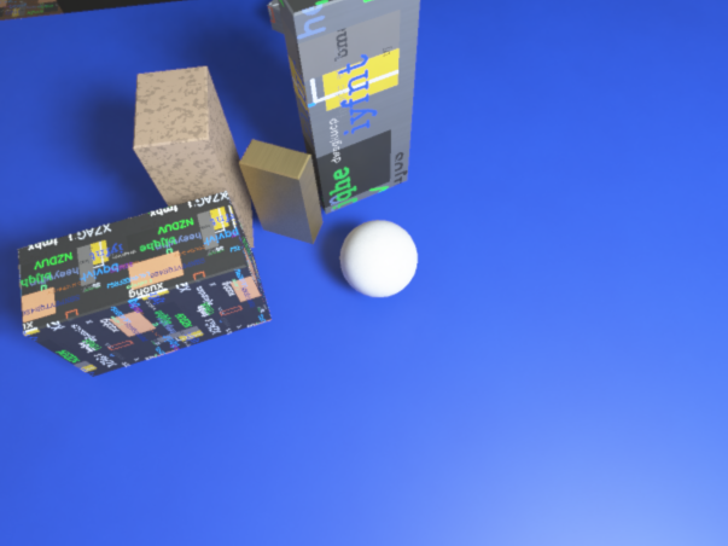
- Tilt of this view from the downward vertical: 26°
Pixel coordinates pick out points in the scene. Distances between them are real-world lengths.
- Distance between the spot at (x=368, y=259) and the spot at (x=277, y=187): 61 mm
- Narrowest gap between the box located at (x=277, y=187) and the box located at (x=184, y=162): 6 mm
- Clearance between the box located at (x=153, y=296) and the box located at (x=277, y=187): 17 mm
